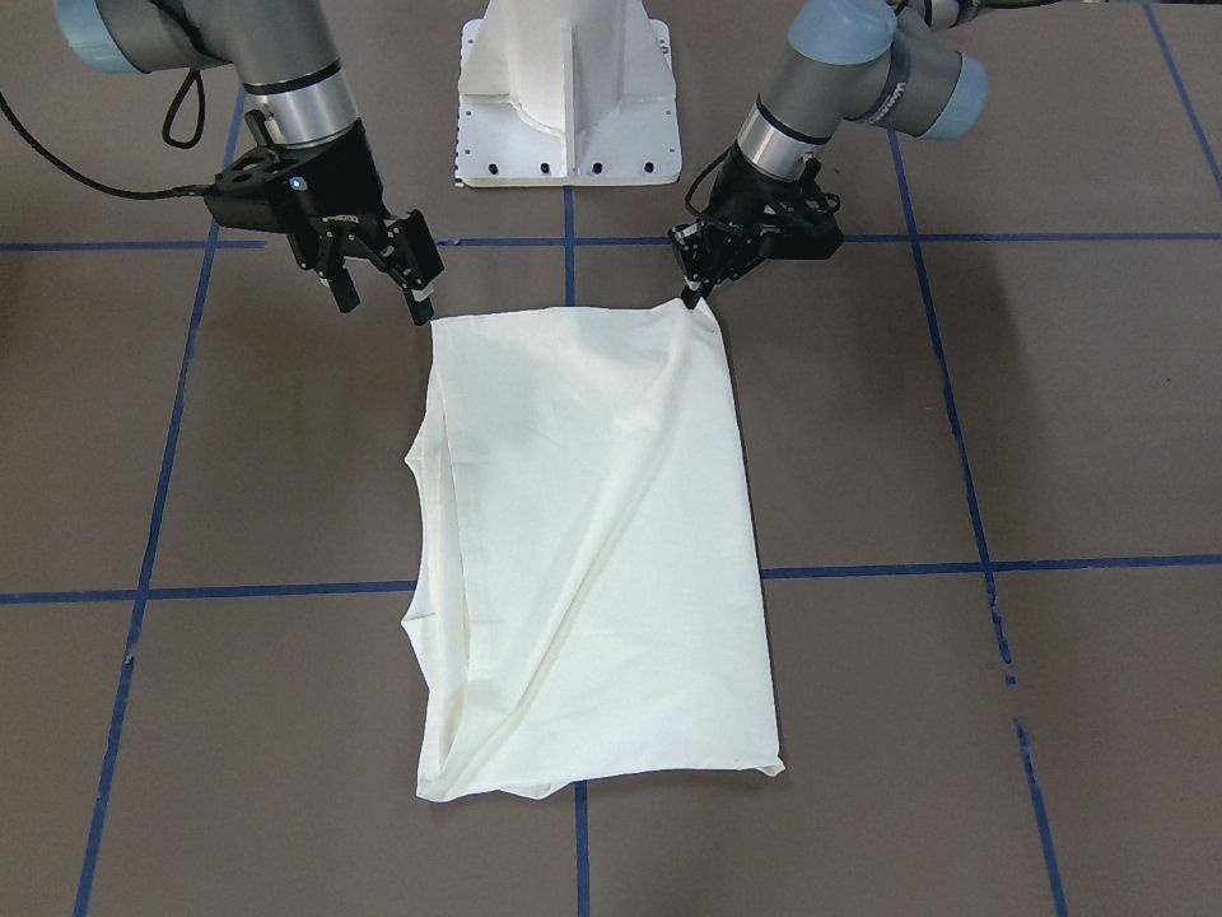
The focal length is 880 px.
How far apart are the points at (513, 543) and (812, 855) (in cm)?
38.2
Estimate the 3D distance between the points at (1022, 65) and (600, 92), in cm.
57.0
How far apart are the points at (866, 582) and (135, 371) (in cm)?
77.4
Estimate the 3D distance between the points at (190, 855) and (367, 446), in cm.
38.9
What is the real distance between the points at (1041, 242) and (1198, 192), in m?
0.229
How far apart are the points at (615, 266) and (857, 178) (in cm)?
32.5
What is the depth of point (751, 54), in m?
1.136
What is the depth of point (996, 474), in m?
0.900
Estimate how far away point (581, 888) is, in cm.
72.3
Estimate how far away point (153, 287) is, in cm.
95.7
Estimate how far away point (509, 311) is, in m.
0.950
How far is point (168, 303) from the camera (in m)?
0.943
